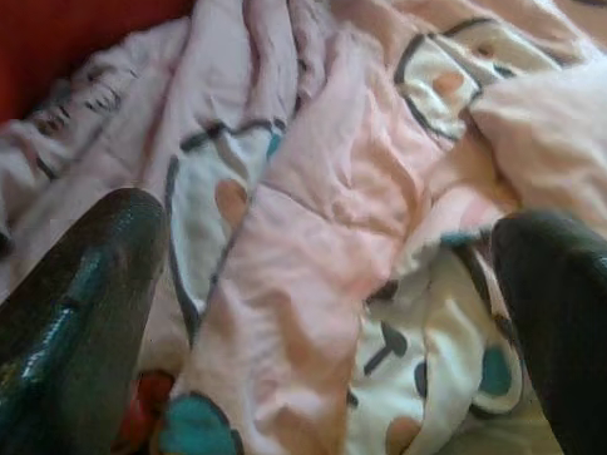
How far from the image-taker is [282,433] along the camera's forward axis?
0.274m

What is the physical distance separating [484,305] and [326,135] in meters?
0.179

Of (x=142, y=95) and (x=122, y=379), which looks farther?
(x=142, y=95)

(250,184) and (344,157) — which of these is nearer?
(250,184)

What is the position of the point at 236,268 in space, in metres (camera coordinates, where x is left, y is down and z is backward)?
(0.043, 0.026, -0.315)

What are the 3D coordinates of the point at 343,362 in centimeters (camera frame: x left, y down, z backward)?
(-2.2, 7.8, -29.6)

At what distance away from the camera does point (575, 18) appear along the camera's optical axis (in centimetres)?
55.8

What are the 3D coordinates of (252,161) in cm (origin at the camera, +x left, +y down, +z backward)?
(3.6, -4.7, -35.1)

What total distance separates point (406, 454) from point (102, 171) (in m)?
0.237

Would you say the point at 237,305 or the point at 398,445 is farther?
the point at 237,305

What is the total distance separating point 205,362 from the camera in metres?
0.284

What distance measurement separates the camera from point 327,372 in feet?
0.955

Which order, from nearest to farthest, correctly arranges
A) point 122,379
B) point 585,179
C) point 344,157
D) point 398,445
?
point 122,379
point 398,445
point 585,179
point 344,157

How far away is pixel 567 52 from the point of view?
1.611 ft

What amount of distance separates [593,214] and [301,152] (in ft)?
0.646

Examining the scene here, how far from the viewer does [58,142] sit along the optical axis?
309 millimetres

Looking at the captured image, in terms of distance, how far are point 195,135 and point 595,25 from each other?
0.473 m

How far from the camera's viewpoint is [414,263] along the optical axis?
0.940 ft

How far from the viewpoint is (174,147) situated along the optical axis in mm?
321

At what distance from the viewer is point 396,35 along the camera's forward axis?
20.13 inches

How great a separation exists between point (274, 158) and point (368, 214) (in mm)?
80

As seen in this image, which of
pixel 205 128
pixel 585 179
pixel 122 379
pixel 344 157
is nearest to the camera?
pixel 122 379

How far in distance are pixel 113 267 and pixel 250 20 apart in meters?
0.437
